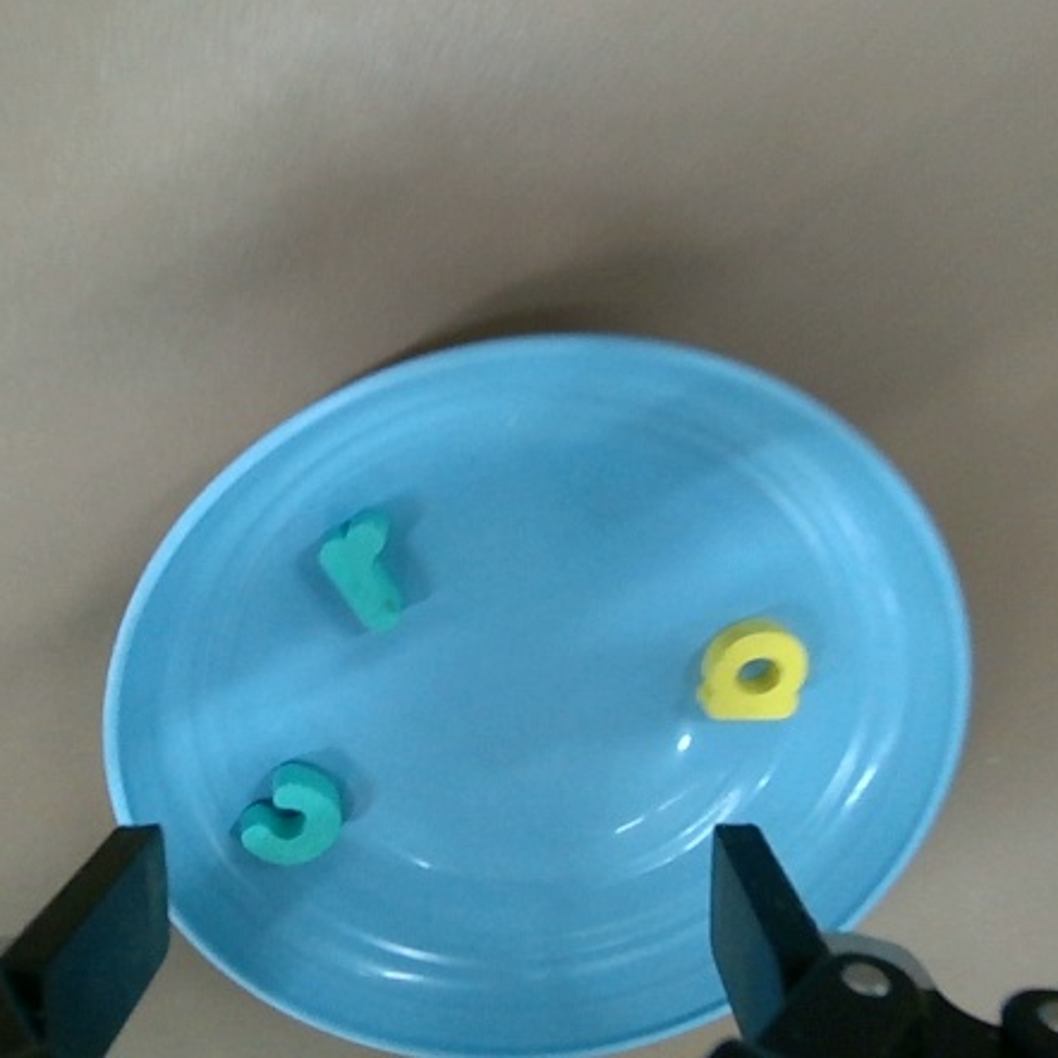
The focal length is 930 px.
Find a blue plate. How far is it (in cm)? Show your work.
Position in the image: (597, 501)
Edges: (108, 695), (965, 695)
Apparent size = 965 − 108 = 857 px
Physical size ≈ 19.2 cm
Depth = focal length × physical size / apparent size = 930 × 19.2 / 857 = 20.8 cm
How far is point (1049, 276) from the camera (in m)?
0.210
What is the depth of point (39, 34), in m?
0.175
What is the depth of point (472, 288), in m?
0.199
